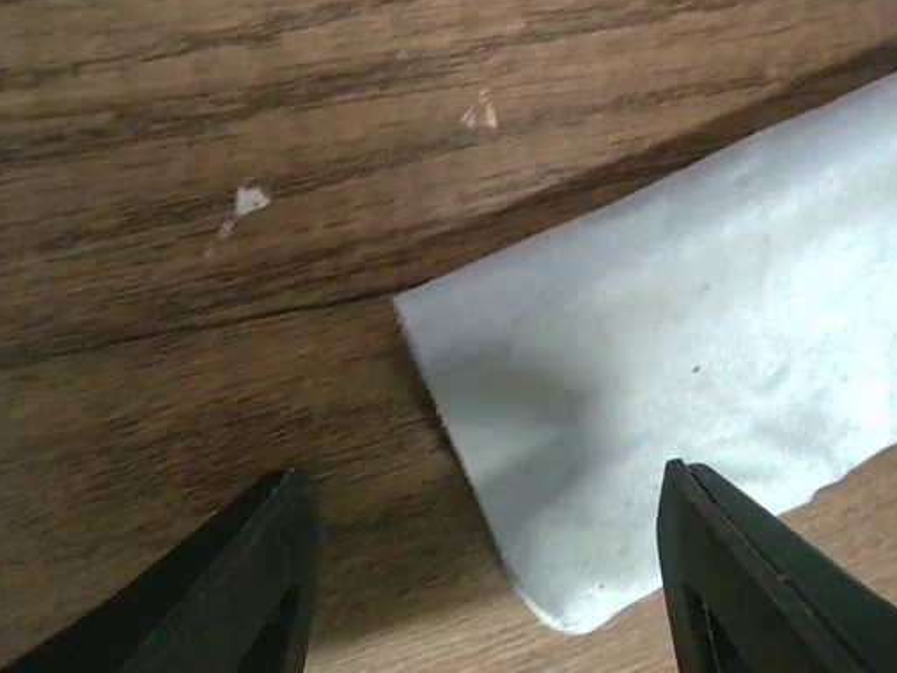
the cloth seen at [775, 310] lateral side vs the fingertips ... Right
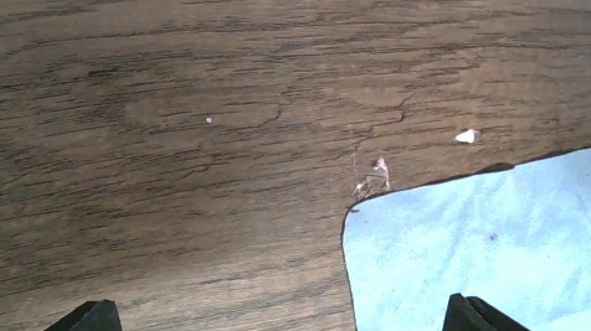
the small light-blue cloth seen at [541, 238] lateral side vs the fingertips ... Right
